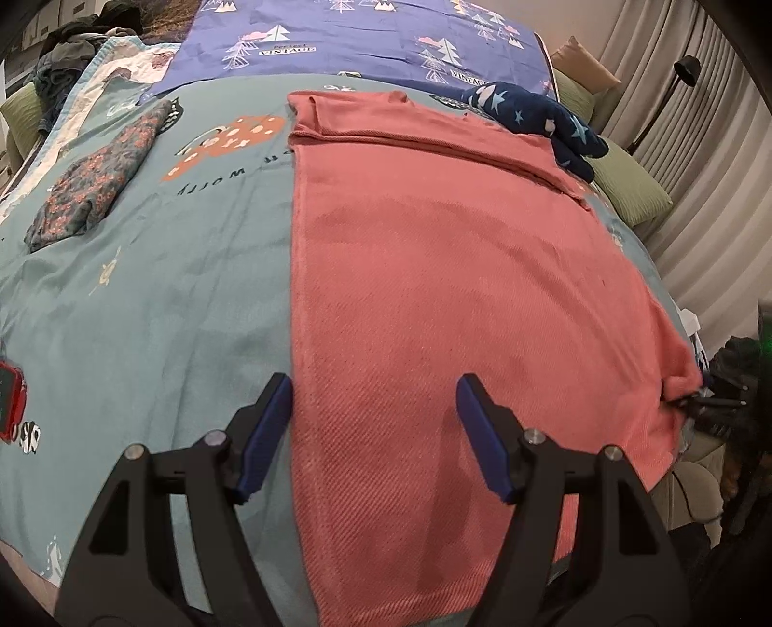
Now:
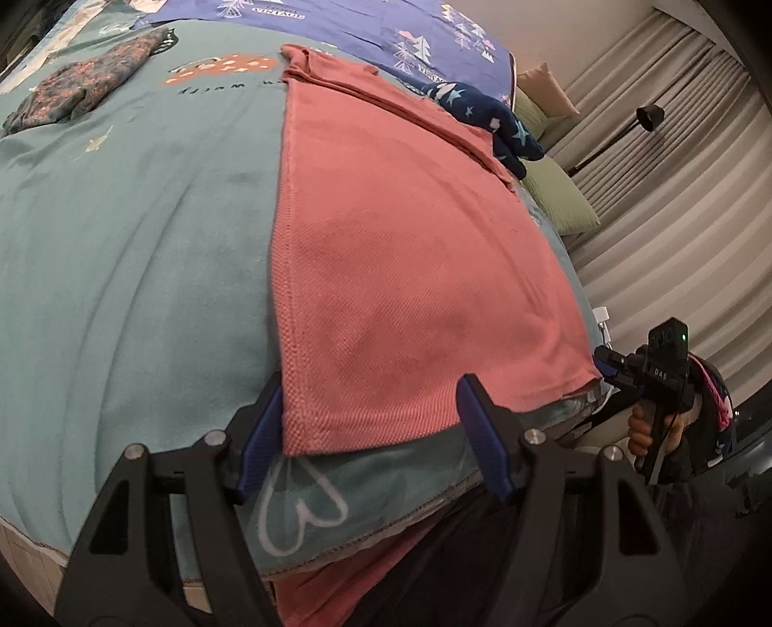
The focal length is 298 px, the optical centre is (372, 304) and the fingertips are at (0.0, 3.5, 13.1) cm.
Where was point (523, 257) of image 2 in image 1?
[614, 318]
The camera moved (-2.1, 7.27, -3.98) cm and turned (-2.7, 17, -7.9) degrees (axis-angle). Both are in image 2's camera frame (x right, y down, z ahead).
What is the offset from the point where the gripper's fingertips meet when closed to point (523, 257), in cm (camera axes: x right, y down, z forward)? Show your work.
In image 1: (614, 318)
Lens distortion: too large to triangulate
Depth by eye ≈ 27.5 cm
Right of the camera ≈ 15.5 cm
Down from the camera ≈ -4.8 cm
From the fingertips = (right, down, depth) - fingertips = (15.5, -4.8, 27.5) - (0.0, 3.5, 13.1) = (15.5, -8.3, 14.4) cm
Between the fingers? no
